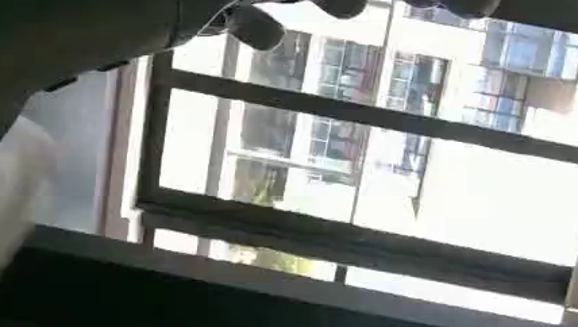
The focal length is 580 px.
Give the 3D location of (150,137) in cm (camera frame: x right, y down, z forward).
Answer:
(-50.2, -9.7, 222.1)

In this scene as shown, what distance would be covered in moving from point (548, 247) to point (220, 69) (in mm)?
1317

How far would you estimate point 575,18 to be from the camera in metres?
1.802

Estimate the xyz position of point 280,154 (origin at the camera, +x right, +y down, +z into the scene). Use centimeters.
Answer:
(-2.6, -3.2, 212.2)

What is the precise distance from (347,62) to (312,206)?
0.527 meters

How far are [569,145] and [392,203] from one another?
63.6cm

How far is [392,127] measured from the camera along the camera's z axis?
2008mm

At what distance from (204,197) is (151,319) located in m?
1.875

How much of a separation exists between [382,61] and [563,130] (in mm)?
658

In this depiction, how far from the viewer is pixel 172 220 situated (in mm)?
2226

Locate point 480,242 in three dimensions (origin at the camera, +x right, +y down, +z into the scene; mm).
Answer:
(669, 277, 1971)

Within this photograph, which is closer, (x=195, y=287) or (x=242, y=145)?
(x=195, y=287)

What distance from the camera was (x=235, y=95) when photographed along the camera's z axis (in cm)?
213.1

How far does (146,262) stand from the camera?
343mm

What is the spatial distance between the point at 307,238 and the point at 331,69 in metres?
0.610

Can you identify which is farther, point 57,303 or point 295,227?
point 295,227

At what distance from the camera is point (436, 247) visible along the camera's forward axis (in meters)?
1.981

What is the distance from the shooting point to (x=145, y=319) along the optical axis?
341 millimetres

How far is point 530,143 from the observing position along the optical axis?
189.1 cm

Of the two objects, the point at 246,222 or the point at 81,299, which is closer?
the point at 81,299

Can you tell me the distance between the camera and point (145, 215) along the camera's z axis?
88.52 inches
